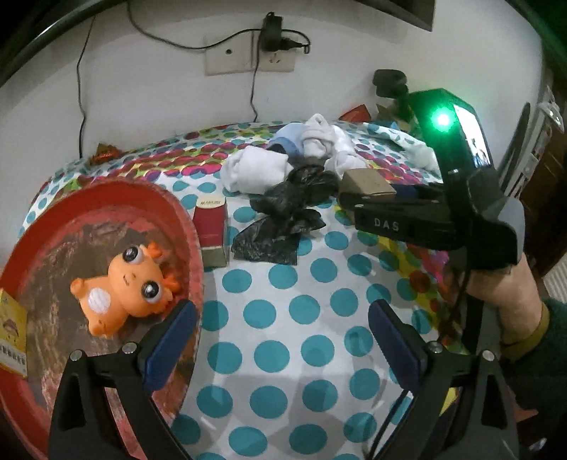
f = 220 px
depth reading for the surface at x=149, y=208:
20.9 centimetres
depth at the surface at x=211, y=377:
12.2 centimetres
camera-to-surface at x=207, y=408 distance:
10.7 centimetres
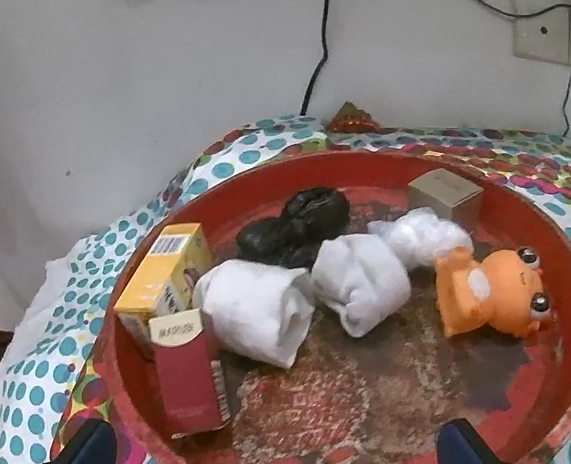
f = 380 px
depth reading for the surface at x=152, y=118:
56.1 centimetres
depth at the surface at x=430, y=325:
22.7 centimetres
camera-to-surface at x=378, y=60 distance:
46.2 centimetres
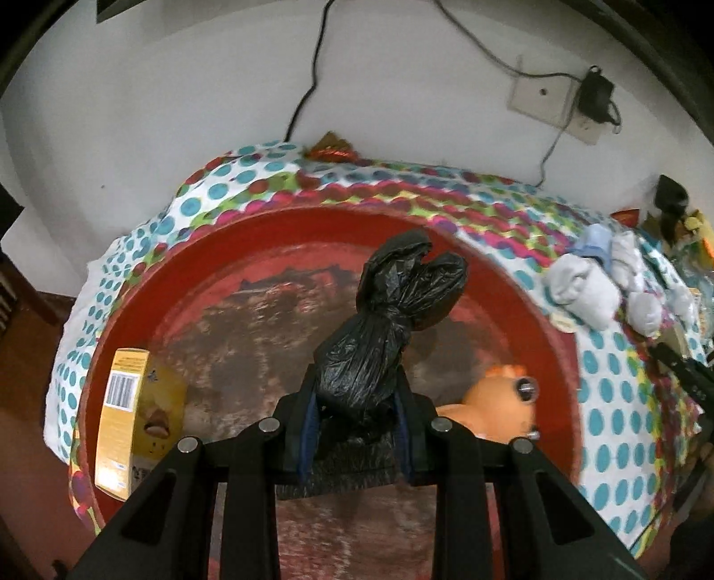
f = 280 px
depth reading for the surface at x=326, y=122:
30.8 centimetres
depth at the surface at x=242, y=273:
21.6 centimetres
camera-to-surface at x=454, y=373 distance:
17.4 centimetres
